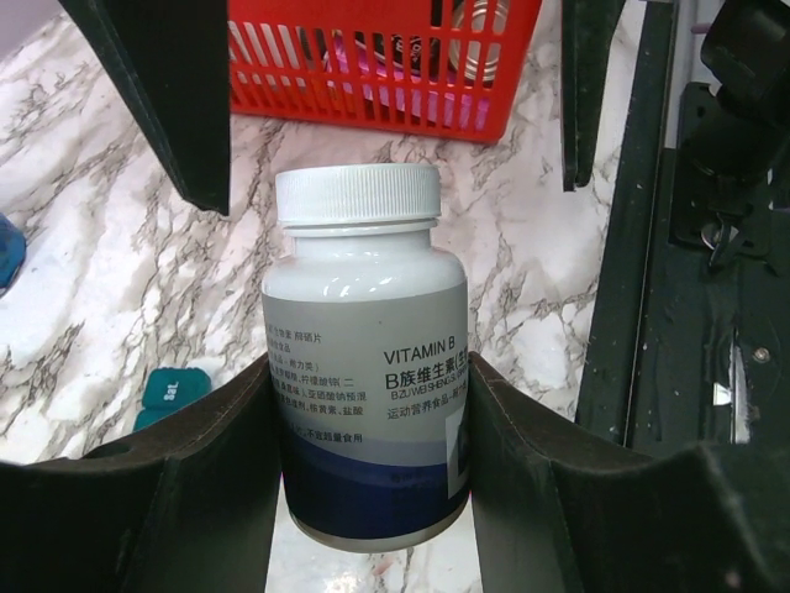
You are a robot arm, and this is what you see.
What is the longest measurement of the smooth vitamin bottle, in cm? 8.5 centimetres
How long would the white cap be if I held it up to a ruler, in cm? 3.6 centimetres
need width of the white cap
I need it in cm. 1.1 centimetres
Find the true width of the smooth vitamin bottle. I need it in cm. 4.5 centimetres
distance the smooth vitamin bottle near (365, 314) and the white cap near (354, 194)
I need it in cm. 2.4 centimetres
